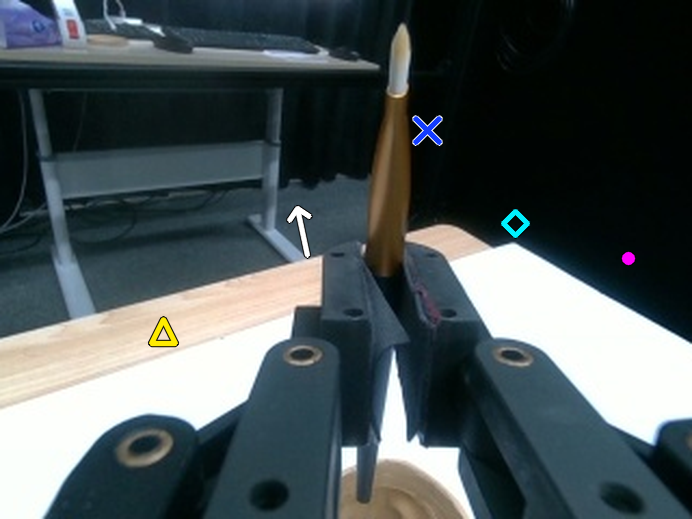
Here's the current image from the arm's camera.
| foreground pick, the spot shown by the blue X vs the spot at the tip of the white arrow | the spot shown by the blue X |
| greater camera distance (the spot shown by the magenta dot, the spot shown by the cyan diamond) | the spot shown by the cyan diamond |
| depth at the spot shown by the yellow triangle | 0.40 m |
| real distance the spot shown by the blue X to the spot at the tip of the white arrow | 0.92 m |
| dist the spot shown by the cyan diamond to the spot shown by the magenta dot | 0.35 m |
